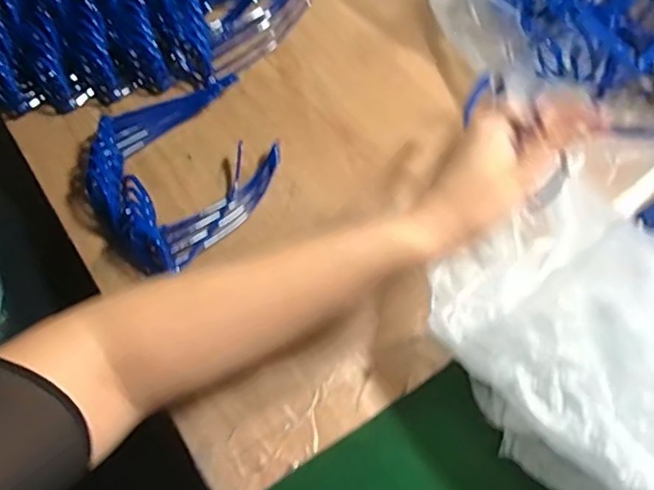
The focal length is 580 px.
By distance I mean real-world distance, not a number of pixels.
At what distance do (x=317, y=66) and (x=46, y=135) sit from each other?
256 mm

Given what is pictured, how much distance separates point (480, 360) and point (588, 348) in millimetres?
60

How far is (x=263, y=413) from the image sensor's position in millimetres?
413

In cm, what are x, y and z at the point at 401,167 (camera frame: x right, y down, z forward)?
(6.3, -6.7, 50.6)

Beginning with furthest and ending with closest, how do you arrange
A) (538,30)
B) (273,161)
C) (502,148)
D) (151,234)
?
(538,30) → (273,161) → (151,234) → (502,148)

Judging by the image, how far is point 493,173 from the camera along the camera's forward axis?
1.072 ft

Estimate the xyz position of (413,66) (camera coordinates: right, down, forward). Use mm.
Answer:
(81, -169, 556)

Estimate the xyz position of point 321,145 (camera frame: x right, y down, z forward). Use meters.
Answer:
(-0.006, -0.089, 0.515)

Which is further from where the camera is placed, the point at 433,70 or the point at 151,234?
the point at 433,70

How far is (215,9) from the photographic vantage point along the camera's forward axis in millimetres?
545

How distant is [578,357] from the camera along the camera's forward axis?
0.350 m

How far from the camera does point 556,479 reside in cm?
38.8

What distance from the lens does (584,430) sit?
336mm

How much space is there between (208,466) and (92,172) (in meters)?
0.241

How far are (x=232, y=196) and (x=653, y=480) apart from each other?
0.333 meters

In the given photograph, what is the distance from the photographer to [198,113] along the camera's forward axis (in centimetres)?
50.6

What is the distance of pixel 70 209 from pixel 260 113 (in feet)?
0.604

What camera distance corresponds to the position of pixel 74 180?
1.571 ft

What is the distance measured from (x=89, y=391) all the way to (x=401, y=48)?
42.2cm

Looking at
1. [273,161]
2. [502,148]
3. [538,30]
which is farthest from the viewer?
[538,30]

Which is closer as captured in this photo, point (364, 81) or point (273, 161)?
point (273, 161)

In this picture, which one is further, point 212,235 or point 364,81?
point 364,81

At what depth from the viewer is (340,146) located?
0.518m
